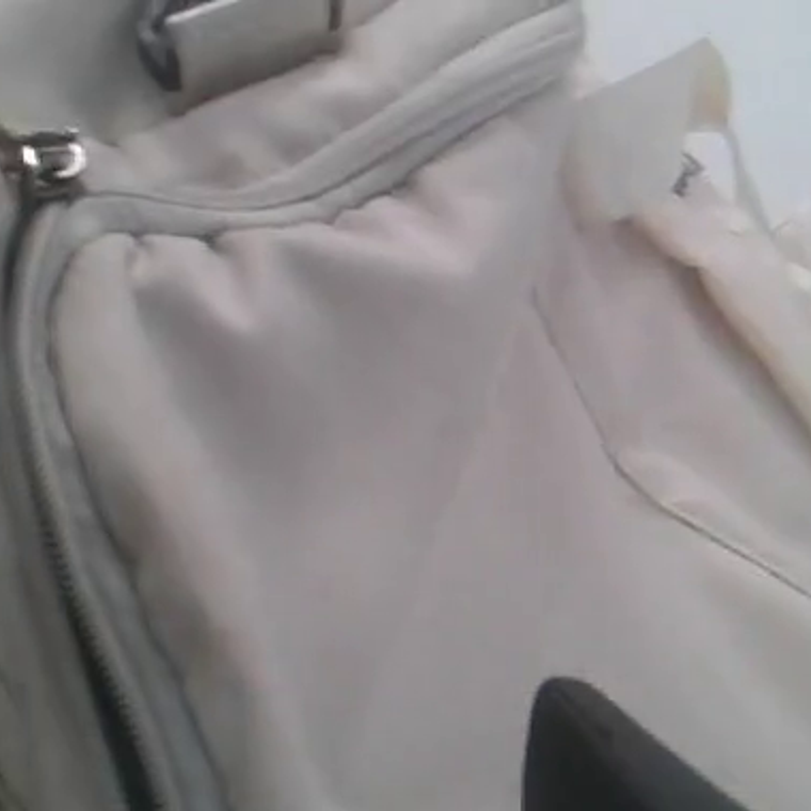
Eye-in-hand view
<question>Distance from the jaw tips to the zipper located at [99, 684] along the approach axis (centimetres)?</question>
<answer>Roughly 4.7 centimetres</answer>
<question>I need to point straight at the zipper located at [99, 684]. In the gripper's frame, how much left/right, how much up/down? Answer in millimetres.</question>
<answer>Left: 26 millimetres, down: 20 millimetres</answer>
